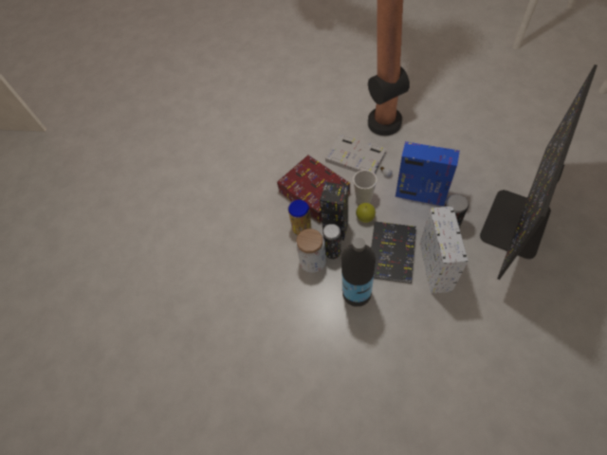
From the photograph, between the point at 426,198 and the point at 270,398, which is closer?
the point at 270,398

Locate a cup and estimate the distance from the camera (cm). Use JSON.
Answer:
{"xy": [364, 181], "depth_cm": 143.8}

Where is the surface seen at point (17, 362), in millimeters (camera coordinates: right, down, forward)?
(-849, 401, 1281)

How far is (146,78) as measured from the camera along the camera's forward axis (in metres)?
1.906

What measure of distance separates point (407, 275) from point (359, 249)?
334mm

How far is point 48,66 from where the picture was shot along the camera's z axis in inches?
79.17

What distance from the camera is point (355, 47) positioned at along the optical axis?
188.7 centimetres

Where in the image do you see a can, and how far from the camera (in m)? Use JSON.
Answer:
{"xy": [299, 216], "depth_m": 1.317}

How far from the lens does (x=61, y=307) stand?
1.362 meters

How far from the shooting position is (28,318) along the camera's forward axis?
4.438ft

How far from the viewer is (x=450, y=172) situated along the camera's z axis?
128.1 centimetres

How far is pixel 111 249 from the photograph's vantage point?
1.457 metres

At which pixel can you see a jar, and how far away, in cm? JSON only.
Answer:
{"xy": [311, 250], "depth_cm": 123.0}

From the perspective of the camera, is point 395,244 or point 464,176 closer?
point 395,244

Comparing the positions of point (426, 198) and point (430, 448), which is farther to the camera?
point (426, 198)

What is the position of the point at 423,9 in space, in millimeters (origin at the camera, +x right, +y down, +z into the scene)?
(551, -1001, 1983)

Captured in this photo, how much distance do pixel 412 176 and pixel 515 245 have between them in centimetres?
38.0

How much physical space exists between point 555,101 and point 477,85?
0.286 metres

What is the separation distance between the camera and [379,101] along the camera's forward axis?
1.480 metres

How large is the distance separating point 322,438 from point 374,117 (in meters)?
1.105
